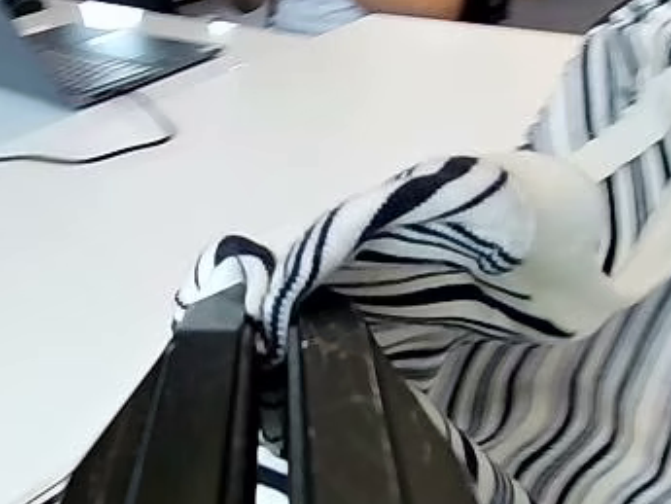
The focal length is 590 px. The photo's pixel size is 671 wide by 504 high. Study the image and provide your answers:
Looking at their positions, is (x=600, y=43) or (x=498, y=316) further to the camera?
(x=600, y=43)

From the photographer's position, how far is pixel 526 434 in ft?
0.815

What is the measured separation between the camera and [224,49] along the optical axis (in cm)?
82.9

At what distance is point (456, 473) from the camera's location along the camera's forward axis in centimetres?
6.1

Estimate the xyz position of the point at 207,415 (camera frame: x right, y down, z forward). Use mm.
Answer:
(-14, 18, 63)

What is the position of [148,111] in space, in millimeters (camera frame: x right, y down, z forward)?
(-204, -152, 632)

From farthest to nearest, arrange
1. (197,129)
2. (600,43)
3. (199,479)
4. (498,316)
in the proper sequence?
(197,129) > (600,43) > (498,316) > (199,479)

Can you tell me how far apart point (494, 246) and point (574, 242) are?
0.093 feet

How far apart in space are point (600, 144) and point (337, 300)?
99mm

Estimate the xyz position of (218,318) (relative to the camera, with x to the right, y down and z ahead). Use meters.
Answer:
(-0.016, 0.009, 0.080)

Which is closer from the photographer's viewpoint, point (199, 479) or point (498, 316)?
point (199, 479)

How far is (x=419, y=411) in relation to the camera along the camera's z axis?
0.219 feet

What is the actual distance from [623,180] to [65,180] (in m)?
0.472

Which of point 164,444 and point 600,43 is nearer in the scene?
point 164,444

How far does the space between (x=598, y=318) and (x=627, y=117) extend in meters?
0.051

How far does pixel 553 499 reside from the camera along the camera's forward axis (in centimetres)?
23.5

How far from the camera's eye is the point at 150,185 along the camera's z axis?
1.612 feet

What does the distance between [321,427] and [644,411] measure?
0.812 feet

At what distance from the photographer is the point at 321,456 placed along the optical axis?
0.198 ft

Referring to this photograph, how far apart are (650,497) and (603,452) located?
0.022m

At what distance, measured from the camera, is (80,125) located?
602mm

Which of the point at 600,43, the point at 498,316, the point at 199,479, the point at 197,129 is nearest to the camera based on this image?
the point at 199,479

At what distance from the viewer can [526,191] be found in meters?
0.100
